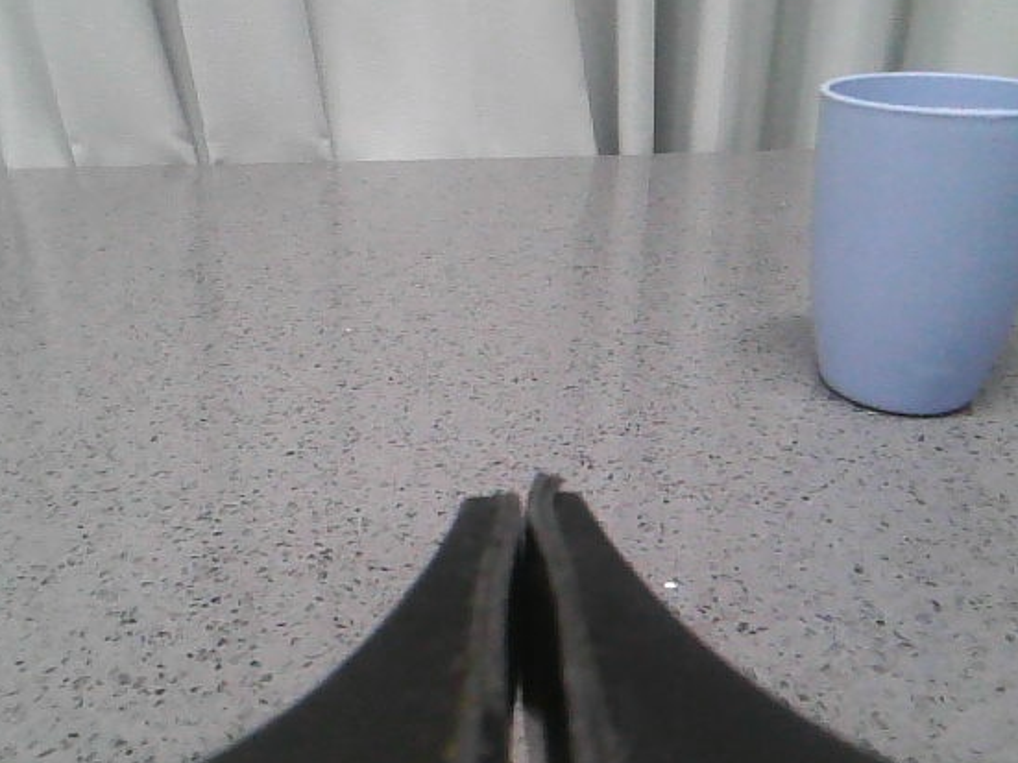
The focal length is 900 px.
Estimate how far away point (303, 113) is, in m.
0.648
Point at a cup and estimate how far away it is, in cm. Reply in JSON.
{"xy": [939, 167], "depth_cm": 26.4}
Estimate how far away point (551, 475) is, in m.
0.269
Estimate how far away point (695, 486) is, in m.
0.275
